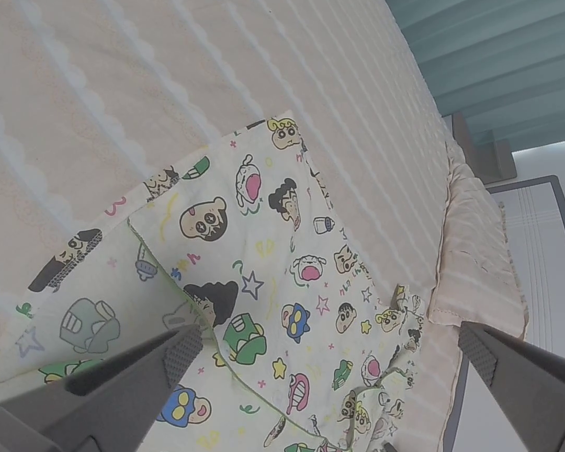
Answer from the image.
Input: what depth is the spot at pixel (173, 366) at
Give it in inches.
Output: About 3.2 in
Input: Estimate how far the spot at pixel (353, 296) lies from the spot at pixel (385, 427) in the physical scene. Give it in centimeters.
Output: About 25.6 cm
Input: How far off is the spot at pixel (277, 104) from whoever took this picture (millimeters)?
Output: About 339 mm
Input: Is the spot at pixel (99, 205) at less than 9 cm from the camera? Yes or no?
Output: No
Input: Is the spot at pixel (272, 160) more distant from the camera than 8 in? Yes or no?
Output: Yes
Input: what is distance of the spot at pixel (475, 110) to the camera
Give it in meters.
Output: About 1.195 m
